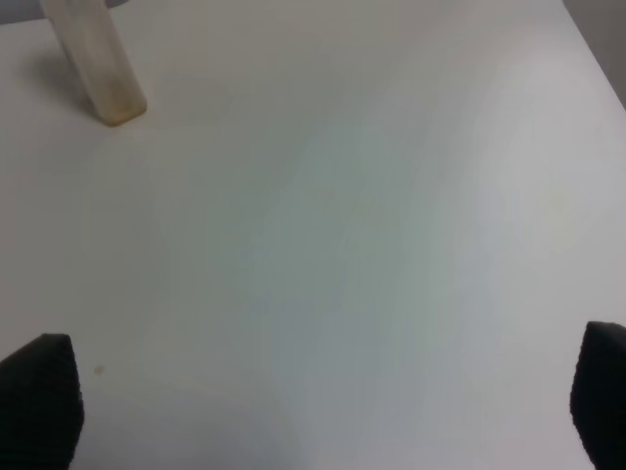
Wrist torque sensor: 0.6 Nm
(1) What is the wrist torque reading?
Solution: The wrist torque reading is 0.6 Nm.
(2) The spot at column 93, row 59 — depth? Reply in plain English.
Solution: Relative to the camera, the spot at column 93, row 59 sits at a depth of 46.0 centimeters.
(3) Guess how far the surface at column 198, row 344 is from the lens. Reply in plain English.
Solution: The camera is separated from the surface at column 198, row 344 by 37.4 centimeters.
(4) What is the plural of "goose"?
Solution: The plural of "goose" is "geese".
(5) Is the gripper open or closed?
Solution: The gripper is open, with its two fingers far apart.
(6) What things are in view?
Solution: A pale surface, a beige block-like object at the top left, and two dark gripper fingers are in view.
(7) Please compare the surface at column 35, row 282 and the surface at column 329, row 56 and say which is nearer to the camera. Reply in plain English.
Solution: Measured from the camera, the closer of the surface at column 35, row 282 and the surface at column 329, row 56 is the surface at column 35, row 282.
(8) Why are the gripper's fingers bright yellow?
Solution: They aren't yellow; they're black.
